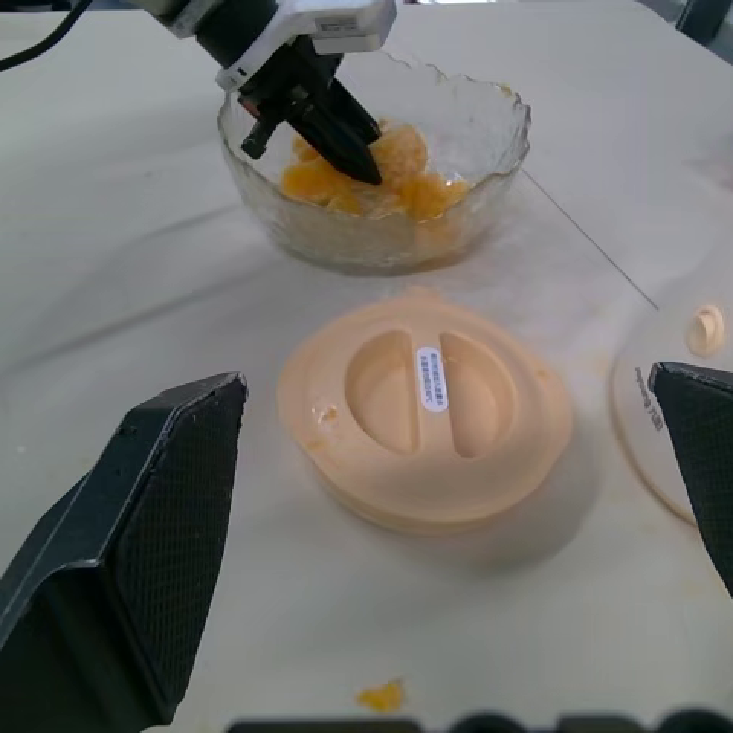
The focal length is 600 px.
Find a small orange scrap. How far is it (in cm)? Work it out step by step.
Location: (384, 698)
Opposite edges: (363, 706), (405, 692)
Size in the image = √((405 − 363)² + (706 − 692)²) = 44 px
True size ≈ 1.6 cm
Distance = focal length × true size / size in the image = 600 × 1.6 / 44 = 21.8 cm
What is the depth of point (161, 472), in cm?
6.8
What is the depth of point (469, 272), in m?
0.39
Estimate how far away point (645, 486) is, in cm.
29.3
